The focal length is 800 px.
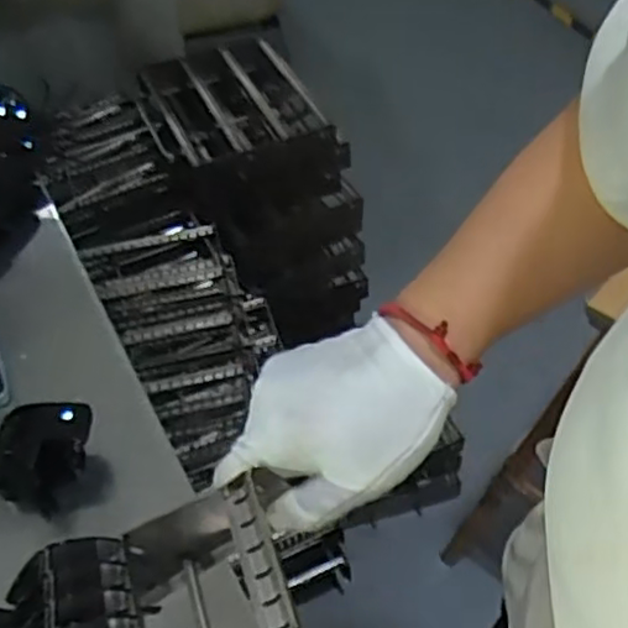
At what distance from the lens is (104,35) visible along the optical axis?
1430 millimetres

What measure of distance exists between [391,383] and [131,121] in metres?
1.064

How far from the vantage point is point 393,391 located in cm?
36.3

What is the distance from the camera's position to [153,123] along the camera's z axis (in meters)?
1.284

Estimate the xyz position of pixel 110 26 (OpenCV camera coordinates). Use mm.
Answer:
(-358, -509, 1425)

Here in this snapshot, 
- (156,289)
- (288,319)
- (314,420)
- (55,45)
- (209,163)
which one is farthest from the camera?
(288,319)

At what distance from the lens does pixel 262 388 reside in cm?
37.8

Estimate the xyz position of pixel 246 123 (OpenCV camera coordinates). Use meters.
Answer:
(-0.118, -0.339, 1.417)

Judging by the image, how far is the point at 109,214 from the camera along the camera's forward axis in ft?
4.455

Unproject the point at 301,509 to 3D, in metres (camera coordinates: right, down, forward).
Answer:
(-0.006, 0.090, 0.368)

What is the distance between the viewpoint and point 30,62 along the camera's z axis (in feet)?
4.574

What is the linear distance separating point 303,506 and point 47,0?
1.213 metres

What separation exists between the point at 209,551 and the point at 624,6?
35.1 centimetres

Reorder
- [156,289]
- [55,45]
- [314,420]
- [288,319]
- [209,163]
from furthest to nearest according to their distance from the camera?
[288,319] → [55,45] → [209,163] → [156,289] → [314,420]

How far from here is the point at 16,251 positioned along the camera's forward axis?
0.741 metres

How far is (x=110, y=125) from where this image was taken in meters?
1.304

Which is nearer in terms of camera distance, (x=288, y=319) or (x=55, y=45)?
(x=55, y=45)

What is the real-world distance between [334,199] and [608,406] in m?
1.200

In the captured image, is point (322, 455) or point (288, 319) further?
point (288, 319)

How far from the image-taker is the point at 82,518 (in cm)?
58.2

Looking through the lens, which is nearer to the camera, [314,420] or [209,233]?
[314,420]

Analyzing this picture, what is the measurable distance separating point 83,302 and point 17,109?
0.325m

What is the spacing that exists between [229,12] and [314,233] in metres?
1.349
